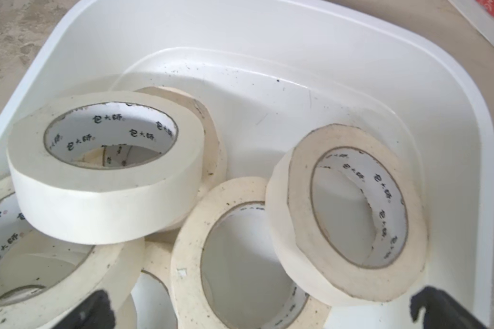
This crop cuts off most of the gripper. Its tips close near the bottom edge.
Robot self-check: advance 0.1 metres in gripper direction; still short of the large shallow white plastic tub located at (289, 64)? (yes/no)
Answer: Yes
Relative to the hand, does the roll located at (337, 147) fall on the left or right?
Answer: right
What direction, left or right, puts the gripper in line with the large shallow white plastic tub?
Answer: right
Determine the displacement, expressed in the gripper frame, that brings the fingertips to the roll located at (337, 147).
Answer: 0.052 metres to the right, 0.034 metres down and 0.150 metres forward
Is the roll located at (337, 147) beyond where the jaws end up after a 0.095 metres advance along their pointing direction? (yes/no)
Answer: Yes
